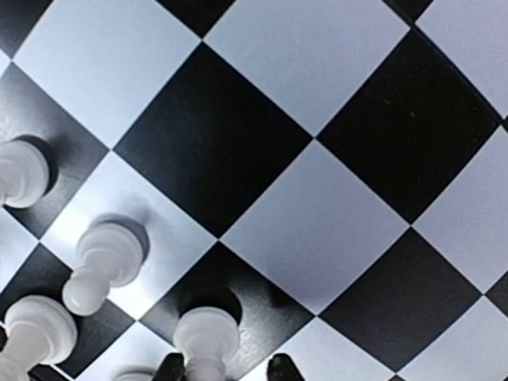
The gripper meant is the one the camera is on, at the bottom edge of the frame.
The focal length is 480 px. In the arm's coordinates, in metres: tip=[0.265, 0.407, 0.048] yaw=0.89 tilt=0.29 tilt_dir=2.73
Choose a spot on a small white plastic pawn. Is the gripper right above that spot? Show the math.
Small white plastic pawn: at (110, 251)
Spot straight below the gripper: (229, 354)
Gap right in the image: about -0.026 m
Gap up in the image: about 0.025 m
Image right, in the arm's axes = (cos(yaw), sin(yaw)) = (cos(0.89), sin(0.89)) = (0.629, 0.777)
Image up, in the arm's axes = (-sin(yaw), cos(yaw)) = (-0.777, 0.629)
Move = gap right * image right + gap up * image up = -0.026 * (0.629, 0.777) + 0.025 * (-0.777, 0.629) = (-0.036, -0.004) m
Goal = tip + move = (0.265, 0.407) + (-0.036, -0.004) = (0.229, 0.403) m
Distance to move = sqrt((-0.036)^2 + (-0.004)^2) = 0.036 m
Lined up (within 0.02 m)? 0.036 >= 0.02, so no
